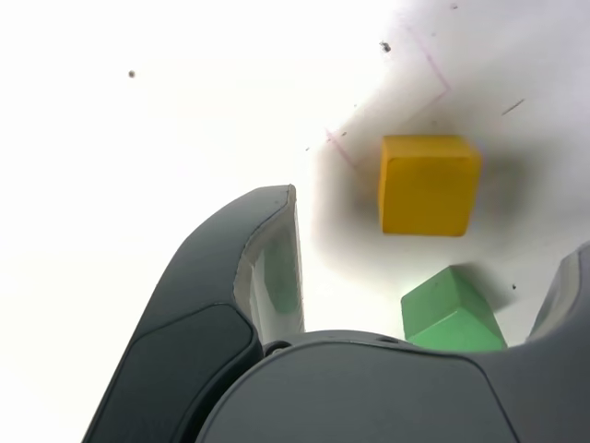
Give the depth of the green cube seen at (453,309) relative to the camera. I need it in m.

0.197 m

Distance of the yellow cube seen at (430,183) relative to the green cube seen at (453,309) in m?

0.079 m

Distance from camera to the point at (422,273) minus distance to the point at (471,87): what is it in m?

0.054 m

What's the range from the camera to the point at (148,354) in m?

0.067 m

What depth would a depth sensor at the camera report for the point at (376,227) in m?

0.222 m

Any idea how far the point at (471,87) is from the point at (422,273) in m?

0.114 m

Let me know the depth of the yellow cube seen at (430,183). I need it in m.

0.162 m

